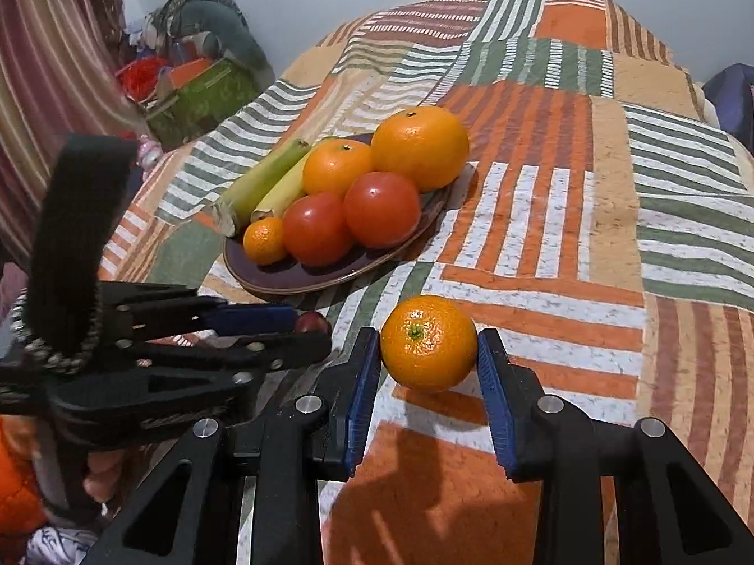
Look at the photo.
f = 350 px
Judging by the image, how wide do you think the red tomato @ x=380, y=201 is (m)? The span of the red tomato @ x=380, y=201 from edge to edge is 0.044m.
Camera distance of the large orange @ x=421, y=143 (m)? Measured from the camera, the large orange @ x=421, y=143 is 0.207m away.
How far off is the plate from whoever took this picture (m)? The distance from the camera to the plate is 0.224m.
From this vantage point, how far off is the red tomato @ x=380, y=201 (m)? From the lens, the red tomato @ x=380, y=201 is about 0.192m away.
